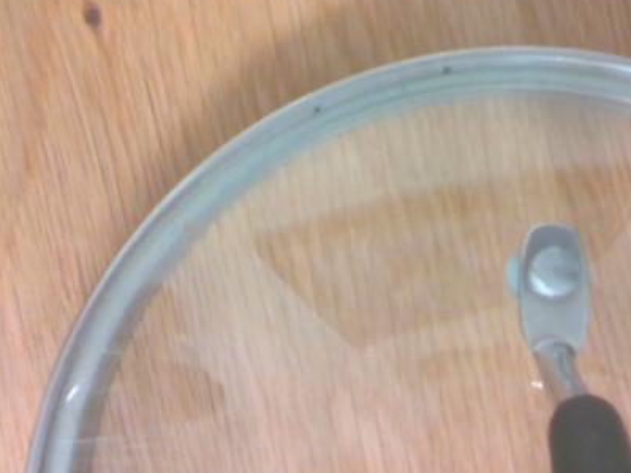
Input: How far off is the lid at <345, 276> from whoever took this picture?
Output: approximately 7.2 inches
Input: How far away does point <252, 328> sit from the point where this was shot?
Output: approximately 7.3 inches
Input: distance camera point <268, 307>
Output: approximately 7.3 inches
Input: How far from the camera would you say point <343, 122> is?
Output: approximately 7.0 inches
